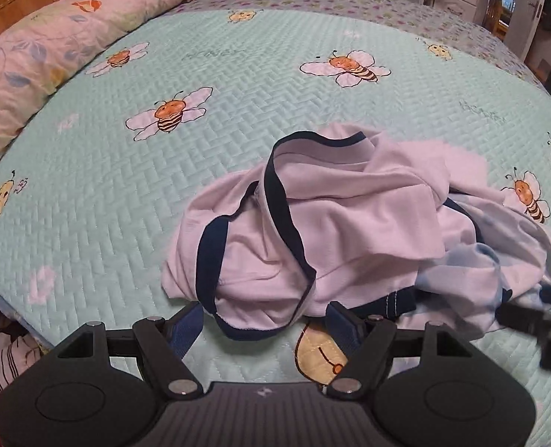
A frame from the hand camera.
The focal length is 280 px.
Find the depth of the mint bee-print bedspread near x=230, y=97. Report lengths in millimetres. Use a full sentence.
The mint bee-print bedspread near x=230, y=97 has a depth from the camera of 398 mm.
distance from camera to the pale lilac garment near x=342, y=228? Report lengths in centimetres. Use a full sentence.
The depth of the pale lilac garment near x=342, y=228 is 18.2 cm.
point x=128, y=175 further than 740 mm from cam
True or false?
False.
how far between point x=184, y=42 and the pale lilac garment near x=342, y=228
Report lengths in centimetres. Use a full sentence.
Point x=184, y=42 and the pale lilac garment near x=342, y=228 sit about 64.7 cm from each other.
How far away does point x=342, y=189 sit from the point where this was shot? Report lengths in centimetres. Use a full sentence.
The depth of point x=342, y=189 is 19.1 cm.
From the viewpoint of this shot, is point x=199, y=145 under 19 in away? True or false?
True.
